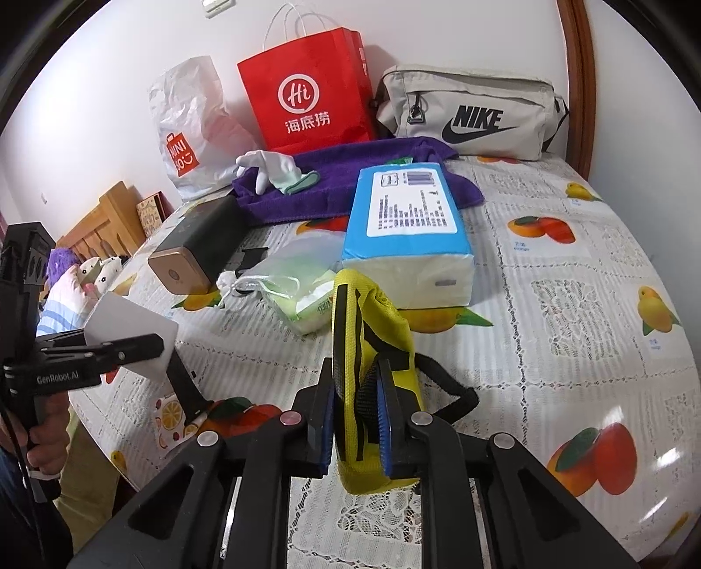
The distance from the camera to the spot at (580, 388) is 0.13 m.
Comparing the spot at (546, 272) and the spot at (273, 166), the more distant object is the spot at (273, 166).
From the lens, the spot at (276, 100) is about 0.41 m away.
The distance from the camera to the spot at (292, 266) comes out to 0.23 m.
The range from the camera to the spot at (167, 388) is 0.19 m.
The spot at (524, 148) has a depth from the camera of 0.37 m.
